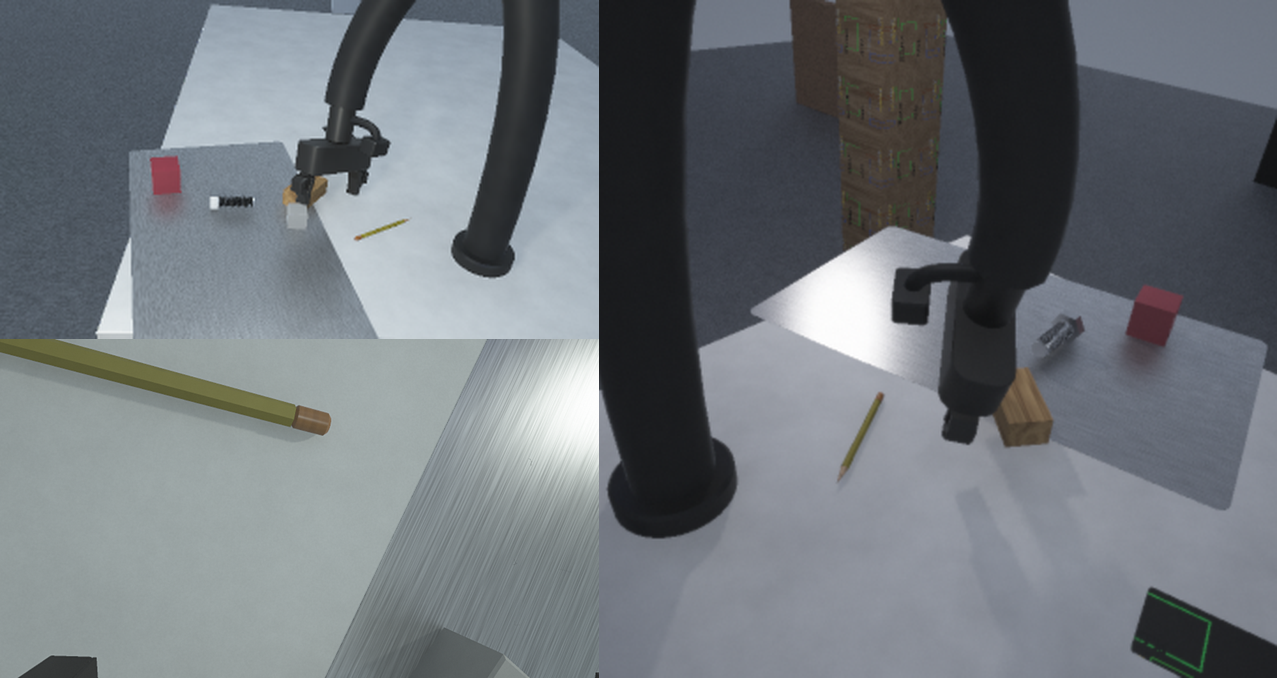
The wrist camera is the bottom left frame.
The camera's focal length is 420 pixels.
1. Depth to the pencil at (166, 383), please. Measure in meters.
0.114
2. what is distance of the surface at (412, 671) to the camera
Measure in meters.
0.138
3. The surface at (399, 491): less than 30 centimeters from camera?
Yes.
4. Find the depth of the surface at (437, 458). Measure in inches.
5.6
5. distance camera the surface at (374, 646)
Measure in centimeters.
13.5
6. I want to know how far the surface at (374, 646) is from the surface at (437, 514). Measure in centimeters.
4.8
